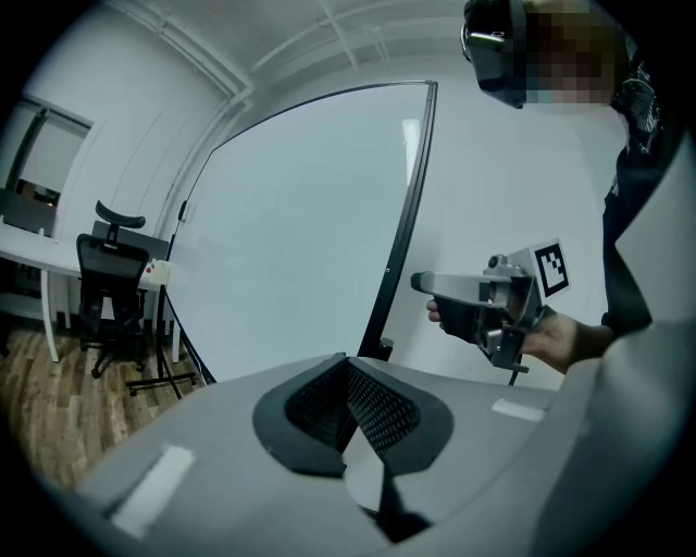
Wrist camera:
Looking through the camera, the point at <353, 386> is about 9 cm away.
